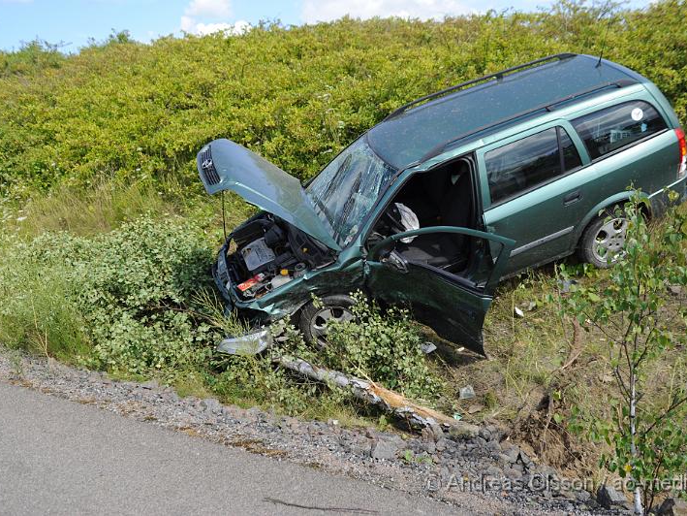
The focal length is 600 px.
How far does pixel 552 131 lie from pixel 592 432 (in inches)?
120

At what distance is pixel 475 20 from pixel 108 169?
7.67m

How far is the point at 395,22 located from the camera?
13.2 meters

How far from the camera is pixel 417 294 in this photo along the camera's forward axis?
17.7 feet

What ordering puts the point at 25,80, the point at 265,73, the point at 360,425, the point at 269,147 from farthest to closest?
the point at 25,80 → the point at 265,73 → the point at 269,147 → the point at 360,425

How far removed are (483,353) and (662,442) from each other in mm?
1916

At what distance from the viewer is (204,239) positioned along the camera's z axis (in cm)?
742

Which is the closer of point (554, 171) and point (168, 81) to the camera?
point (554, 171)

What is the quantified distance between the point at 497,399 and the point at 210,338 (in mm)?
2852

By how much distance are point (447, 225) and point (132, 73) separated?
9.62 meters

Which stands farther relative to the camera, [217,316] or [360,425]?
[217,316]

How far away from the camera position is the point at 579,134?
5692 mm

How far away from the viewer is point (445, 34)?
11.8m

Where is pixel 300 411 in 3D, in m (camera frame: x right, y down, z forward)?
(-0.37, 1.34, 5.29)

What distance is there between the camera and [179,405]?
17.1ft

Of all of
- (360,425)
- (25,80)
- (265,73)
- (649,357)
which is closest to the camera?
(649,357)

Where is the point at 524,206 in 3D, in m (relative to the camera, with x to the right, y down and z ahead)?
(1.69, -0.48, 5.58)

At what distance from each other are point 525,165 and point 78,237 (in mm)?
5859

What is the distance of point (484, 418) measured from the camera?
5.01 metres

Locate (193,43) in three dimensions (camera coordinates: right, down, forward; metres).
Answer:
(-3.47, -4.96, 14.06)

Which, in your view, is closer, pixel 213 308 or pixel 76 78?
pixel 213 308

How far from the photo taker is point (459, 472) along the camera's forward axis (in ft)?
13.8

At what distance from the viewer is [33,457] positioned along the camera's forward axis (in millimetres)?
4543
